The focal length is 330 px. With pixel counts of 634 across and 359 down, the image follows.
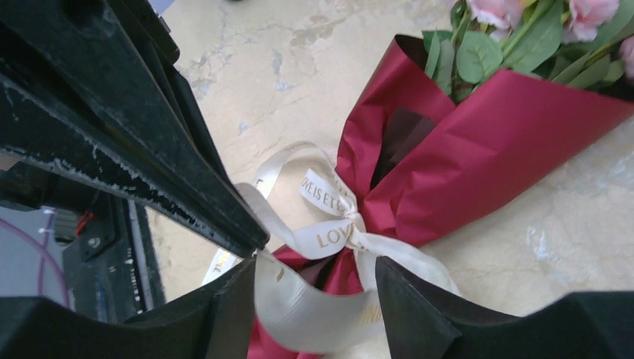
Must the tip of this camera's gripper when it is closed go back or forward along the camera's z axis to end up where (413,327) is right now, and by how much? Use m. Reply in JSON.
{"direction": "back", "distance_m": 0.056}

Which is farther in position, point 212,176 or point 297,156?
point 297,156

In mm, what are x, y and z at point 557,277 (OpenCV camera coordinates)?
(167, 67, 229)

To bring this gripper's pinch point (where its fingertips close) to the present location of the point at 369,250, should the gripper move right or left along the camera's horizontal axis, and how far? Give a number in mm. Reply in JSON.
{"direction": "right", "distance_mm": 37}

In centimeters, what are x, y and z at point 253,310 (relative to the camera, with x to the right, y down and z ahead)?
(-2.7, 5.0, 12.8)

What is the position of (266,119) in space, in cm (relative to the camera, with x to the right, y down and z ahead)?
(-6.8, -7.7, 39.3)

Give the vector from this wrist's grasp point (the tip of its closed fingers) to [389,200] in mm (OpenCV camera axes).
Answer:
(53, -23, 101)

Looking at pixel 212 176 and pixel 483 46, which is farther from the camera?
pixel 483 46

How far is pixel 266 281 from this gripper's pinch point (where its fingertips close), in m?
0.024

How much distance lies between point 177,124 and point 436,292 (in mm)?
86

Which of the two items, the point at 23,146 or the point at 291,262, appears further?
the point at 291,262

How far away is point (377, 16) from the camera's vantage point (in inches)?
14.34

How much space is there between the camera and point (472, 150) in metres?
0.208

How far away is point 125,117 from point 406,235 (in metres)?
0.203

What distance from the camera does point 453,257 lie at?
262 millimetres

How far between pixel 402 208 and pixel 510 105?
95 millimetres

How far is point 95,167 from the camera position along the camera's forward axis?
7.9 centimetres

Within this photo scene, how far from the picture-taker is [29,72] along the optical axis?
69mm

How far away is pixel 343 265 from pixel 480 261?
0.353 ft

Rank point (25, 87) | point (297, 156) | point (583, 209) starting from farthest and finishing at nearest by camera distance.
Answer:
point (297, 156), point (583, 209), point (25, 87)

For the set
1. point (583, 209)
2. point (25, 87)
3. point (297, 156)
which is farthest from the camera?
point (297, 156)

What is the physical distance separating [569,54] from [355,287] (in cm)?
22.9

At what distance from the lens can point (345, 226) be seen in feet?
0.777

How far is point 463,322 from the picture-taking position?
6.3cm

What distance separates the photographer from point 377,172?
25.3 centimetres

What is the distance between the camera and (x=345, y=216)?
24.5cm

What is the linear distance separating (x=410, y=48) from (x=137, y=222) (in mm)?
406
